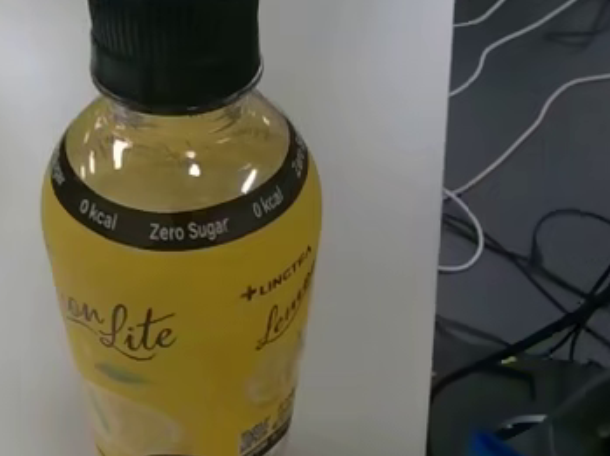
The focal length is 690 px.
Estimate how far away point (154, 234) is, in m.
0.13
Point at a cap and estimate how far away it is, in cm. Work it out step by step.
Location: (172, 11)
Endpoints: (92, 18), (258, 14)
Size in pixels = sqrt((258 - 92)^2 + (18 - 14)^2) = 166 px
True size ≈ 2.8 cm
Distance = focal length * true size / size in pixels = 690 * 2.8 / 166 = 11.6 cm
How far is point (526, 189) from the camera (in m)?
1.50
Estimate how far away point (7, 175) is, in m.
0.40
